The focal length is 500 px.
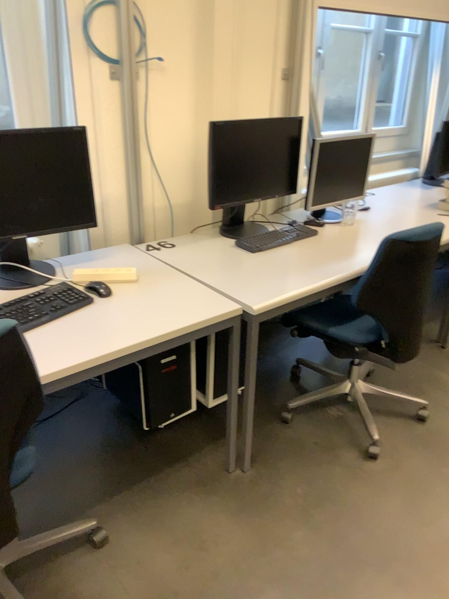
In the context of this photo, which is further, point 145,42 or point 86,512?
point 145,42

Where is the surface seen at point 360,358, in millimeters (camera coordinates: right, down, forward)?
(613, 292, 2221)

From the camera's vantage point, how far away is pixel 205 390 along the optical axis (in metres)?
2.07

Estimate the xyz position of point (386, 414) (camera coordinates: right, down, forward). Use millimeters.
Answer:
(767, 573, 2340)

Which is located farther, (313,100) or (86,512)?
(313,100)

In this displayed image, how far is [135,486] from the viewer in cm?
188

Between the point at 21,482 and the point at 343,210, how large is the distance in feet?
6.77

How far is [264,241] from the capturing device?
2264 millimetres

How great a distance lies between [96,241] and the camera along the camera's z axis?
7.68 feet

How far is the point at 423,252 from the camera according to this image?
5.91 ft

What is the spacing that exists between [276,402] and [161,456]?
0.62m

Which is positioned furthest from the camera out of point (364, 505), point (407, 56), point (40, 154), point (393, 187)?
point (407, 56)

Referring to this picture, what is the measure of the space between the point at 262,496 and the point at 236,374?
0.47 metres

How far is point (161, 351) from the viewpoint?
5.17 ft

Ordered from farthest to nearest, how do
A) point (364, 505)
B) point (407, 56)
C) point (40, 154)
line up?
1. point (407, 56)
2. point (364, 505)
3. point (40, 154)

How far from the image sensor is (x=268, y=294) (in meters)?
1.77

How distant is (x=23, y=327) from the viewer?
1.47 metres

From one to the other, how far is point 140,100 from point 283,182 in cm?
76

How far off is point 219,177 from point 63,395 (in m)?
1.25

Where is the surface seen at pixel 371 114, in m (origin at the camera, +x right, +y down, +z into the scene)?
(1.18, -1.42, 3.95)

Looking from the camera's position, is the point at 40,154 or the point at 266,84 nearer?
the point at 40,154

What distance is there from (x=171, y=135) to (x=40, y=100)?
2.34 ft

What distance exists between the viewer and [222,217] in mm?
2336
